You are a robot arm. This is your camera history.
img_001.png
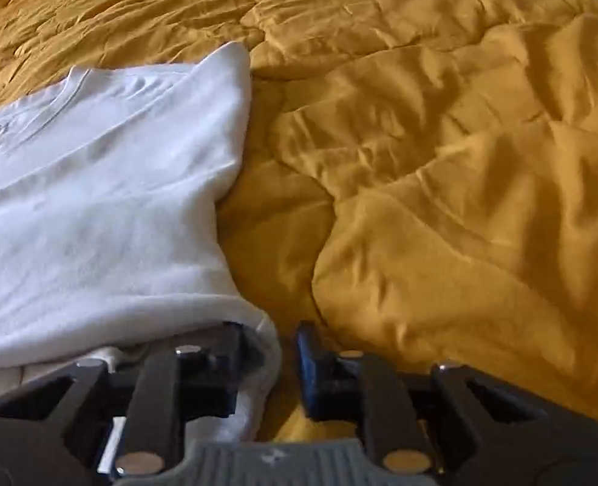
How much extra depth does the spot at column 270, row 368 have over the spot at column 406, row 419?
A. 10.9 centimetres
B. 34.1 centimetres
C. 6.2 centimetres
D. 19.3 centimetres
C.

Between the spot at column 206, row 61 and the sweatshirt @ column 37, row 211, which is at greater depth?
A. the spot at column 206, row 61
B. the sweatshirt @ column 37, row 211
A.

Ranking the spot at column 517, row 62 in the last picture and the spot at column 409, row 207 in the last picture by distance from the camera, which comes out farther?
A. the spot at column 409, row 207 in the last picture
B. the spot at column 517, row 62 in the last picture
B.

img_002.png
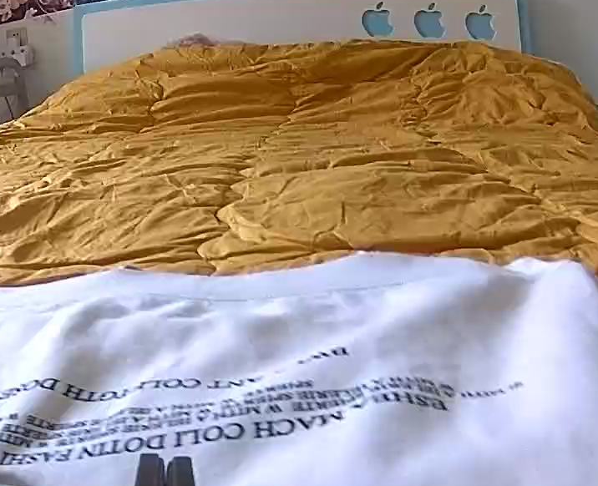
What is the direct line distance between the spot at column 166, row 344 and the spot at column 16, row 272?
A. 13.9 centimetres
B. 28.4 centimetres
B.

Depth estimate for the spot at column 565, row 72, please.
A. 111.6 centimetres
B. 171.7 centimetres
B.

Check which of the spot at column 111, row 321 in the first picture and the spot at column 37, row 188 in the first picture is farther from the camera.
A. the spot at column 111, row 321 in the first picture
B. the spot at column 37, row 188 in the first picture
B.

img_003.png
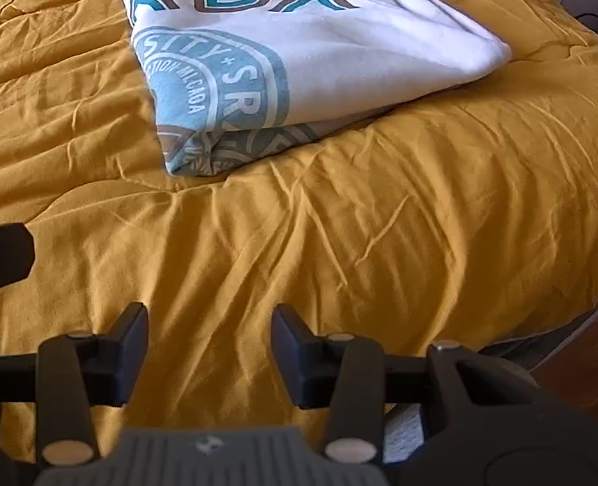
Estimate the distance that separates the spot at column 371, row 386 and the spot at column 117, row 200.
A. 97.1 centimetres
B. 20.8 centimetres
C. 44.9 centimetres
B.

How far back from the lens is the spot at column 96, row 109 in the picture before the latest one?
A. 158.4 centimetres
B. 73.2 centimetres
A.

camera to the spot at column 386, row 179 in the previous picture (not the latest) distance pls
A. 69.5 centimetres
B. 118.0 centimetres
A.

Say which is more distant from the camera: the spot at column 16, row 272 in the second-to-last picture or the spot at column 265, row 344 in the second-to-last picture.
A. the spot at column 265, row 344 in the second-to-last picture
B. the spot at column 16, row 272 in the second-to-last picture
B.

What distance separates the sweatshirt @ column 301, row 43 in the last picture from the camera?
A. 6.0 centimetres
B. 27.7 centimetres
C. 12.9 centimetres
B.

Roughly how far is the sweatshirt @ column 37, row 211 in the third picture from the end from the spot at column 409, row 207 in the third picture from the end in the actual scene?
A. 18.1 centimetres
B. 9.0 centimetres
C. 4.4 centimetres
A.

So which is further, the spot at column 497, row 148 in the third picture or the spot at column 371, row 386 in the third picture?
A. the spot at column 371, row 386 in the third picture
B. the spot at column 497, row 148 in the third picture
B.

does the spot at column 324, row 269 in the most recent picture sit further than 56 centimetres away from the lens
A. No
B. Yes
A.

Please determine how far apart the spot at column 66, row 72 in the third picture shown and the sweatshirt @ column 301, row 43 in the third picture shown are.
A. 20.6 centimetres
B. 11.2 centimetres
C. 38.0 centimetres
A.

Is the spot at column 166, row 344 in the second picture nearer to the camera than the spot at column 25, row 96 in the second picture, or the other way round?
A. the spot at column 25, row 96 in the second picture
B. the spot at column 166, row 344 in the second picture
B.

